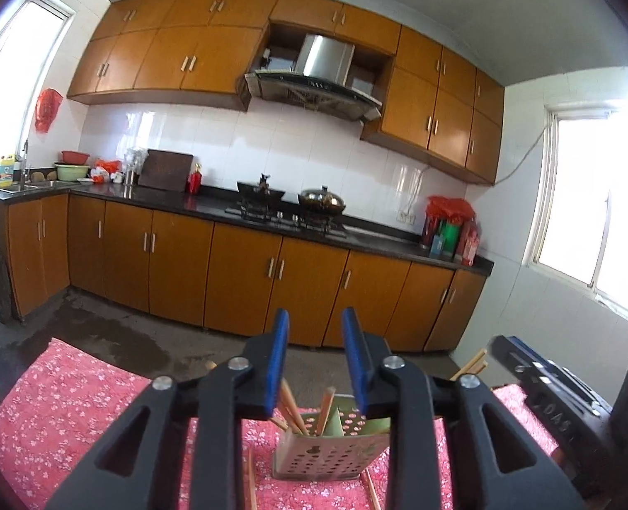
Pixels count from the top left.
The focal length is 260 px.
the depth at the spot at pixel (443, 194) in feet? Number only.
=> 6.6
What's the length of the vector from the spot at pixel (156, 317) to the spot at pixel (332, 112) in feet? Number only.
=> 6.1
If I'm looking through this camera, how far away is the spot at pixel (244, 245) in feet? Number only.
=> 4.3
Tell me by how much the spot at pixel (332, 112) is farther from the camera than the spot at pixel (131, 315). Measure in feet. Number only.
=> 1.0
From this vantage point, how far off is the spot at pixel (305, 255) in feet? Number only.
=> 4.5
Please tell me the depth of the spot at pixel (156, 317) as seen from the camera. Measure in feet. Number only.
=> 4.5
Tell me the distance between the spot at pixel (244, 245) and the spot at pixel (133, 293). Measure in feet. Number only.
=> 2.7
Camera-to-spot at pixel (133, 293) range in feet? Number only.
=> 4.3
